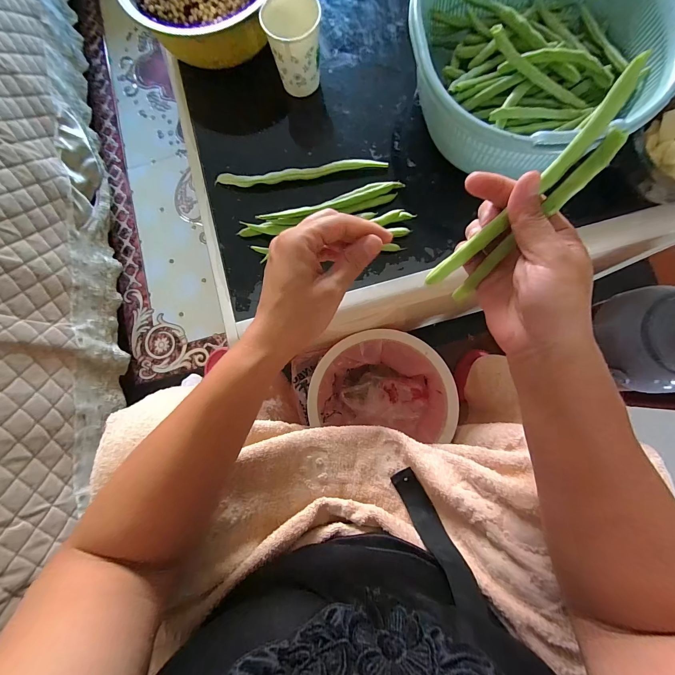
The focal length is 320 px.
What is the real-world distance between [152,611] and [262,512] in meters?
0.135

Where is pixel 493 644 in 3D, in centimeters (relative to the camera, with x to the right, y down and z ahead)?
(12.0, 23.6, 24.5)

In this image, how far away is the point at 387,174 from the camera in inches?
17.11

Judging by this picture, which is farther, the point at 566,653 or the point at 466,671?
the point at 566,653

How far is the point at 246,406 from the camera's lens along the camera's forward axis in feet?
0.864

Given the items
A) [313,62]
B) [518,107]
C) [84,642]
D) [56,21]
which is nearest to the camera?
[84,642]

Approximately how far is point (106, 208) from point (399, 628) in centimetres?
100.4

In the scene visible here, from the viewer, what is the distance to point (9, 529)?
0.449 meters

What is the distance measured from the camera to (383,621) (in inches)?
9.10

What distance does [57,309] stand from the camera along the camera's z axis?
603 millimetres

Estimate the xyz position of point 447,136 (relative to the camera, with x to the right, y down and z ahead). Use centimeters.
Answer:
(13.0, -23.8, 37.6)

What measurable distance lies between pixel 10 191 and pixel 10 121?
164 millimetres

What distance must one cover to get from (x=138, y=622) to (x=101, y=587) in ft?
0.110

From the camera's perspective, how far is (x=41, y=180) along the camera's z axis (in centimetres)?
62.1

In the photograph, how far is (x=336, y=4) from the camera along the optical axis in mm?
473

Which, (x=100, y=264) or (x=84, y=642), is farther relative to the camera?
(x=100, y=264)

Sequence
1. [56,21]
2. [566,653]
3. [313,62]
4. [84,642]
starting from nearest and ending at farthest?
[84,642] < [566,653] < [313,62] < [56,21]

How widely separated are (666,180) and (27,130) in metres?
1.071

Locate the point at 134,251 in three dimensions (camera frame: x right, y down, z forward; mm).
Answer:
(-545, -231, 856)

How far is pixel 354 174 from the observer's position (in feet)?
1.435

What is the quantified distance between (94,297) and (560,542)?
0.866m

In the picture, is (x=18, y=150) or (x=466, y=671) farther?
(x=18, y=150)

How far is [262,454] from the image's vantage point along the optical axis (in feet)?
1.149
